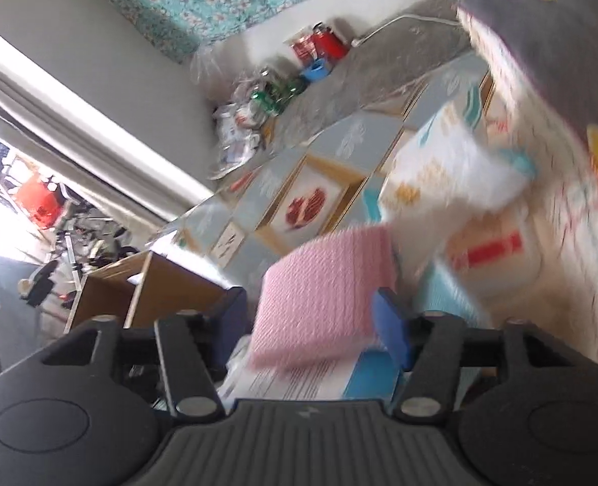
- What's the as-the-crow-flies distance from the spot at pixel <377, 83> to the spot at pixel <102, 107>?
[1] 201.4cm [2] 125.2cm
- [2] 125.2cm
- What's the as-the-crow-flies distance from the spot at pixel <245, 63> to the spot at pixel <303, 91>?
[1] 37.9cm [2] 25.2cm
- [1] 37.9cm
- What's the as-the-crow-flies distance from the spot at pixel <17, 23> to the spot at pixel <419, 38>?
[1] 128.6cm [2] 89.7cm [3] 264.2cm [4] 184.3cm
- [4] 184.3cm
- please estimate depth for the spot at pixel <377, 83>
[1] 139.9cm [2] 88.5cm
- [1] 139.9cm
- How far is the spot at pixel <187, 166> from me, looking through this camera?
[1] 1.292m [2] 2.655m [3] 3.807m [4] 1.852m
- [4] 1.852m
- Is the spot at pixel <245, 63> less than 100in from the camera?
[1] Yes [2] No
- [1] Yes
